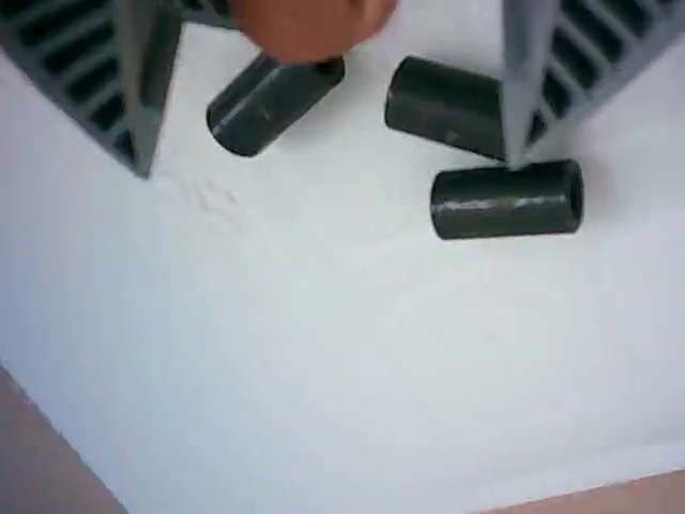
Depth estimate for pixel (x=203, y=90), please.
Around 27.1 centimetres.
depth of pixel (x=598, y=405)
That's 26.4 centimetres.
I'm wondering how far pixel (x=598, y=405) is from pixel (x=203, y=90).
That's roughly 27.6 centimetres.
